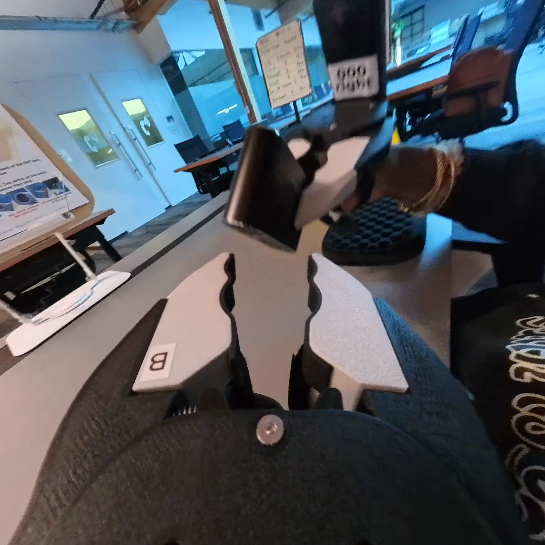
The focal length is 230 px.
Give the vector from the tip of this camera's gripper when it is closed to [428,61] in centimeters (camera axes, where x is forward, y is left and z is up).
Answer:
(187.9, -138.3, 185.7)

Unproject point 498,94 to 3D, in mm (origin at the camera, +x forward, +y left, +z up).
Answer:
(1363, -1345, 1064)

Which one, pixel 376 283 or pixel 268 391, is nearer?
pixel 268 391

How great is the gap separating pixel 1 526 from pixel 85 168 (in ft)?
16.61

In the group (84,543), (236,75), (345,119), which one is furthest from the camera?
(236,75)

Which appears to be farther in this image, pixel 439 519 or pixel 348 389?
pixel 348 389

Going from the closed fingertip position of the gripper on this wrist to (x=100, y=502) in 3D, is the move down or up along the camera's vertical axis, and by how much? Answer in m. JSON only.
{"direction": "down", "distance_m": 0.050}

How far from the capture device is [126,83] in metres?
4.21

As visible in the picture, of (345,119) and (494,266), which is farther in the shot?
(494,266)

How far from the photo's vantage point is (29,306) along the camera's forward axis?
149.7 cm

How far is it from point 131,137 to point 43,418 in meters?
5.49

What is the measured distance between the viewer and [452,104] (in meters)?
1.49

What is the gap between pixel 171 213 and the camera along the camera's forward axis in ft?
15.31

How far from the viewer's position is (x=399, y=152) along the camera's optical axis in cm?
22.4

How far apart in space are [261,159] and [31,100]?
5265 millimetres

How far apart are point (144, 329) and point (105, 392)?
22mm

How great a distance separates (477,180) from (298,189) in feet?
0.68

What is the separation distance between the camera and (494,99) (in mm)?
1388

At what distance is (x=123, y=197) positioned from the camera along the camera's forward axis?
4.32 m

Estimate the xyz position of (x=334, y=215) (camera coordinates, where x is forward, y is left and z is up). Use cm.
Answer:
(21.2, -5.8, 5.3)

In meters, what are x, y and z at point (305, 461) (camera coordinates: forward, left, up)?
(0.045, -0.006, -0.037)

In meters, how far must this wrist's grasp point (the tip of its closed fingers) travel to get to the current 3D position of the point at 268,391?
0.12

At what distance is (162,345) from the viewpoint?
73 mm

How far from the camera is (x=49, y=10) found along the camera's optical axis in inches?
128.06

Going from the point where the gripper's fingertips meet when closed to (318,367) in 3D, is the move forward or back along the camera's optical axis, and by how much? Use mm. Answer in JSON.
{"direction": "back", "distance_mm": 73}

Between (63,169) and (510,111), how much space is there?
2.26 m

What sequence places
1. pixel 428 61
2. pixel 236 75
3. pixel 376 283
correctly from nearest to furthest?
pixel 376 283 → pixel 428 61 → pixel 236 75
